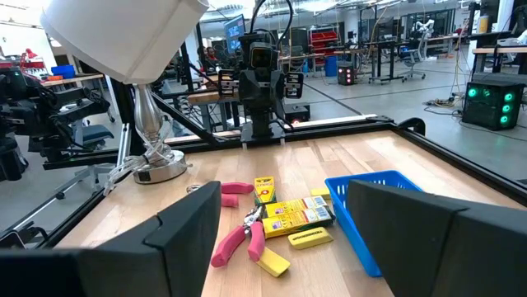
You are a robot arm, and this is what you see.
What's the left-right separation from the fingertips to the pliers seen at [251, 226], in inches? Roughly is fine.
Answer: 1 in left
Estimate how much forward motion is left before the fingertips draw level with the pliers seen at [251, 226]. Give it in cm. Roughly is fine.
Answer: roughly 23 cm
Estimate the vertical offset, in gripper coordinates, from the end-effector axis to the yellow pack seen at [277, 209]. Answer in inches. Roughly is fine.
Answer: 7 in down
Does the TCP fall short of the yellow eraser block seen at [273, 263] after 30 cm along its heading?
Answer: no
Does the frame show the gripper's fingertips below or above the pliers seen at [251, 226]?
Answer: above
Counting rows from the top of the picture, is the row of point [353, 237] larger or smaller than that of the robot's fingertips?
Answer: larger
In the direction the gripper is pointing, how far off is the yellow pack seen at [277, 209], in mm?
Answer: roughly 274 mm
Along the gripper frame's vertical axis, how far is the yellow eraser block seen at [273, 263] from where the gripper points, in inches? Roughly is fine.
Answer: 7 in down
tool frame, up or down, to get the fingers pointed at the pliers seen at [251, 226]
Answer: down
